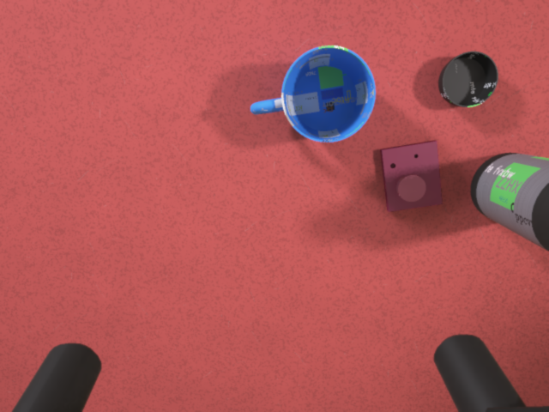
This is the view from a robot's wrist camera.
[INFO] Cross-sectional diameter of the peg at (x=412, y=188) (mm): 27
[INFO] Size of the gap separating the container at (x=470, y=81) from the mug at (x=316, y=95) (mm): 70
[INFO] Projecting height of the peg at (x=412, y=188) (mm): 8
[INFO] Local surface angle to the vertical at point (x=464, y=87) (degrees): 90
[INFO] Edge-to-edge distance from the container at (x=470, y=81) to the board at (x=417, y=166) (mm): 35
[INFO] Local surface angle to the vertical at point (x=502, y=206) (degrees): 0
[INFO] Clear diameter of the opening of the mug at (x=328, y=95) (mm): 73
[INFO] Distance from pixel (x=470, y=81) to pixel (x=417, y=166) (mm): 93
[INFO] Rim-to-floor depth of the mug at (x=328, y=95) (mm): 69
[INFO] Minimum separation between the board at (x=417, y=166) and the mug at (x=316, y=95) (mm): 42
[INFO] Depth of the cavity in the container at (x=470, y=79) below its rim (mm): 19
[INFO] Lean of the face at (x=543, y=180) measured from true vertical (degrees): 0
